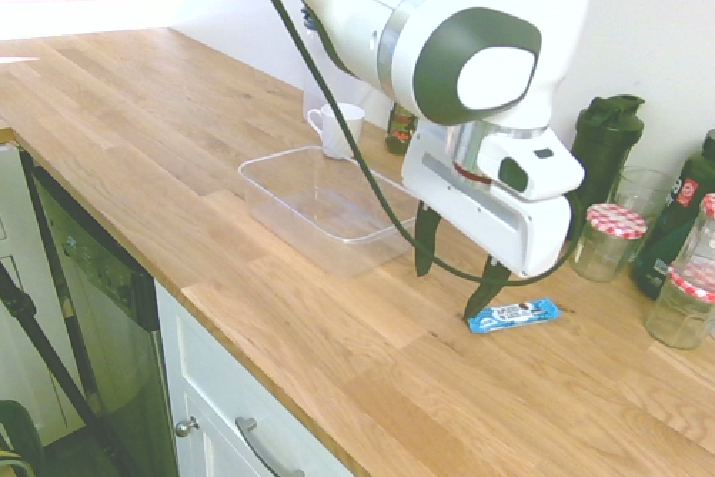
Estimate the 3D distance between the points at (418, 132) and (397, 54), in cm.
18.4
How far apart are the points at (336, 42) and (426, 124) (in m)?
0.159
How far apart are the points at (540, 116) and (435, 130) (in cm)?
12.2
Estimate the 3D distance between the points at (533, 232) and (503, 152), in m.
0.073
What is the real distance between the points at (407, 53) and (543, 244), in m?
0.205
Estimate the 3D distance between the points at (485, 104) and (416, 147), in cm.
18.3
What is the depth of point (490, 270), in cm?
55.4
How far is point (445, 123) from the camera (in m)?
0.422
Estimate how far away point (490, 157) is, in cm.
48.2
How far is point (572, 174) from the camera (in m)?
0.473
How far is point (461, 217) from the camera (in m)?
0.559
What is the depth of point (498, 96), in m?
0.411
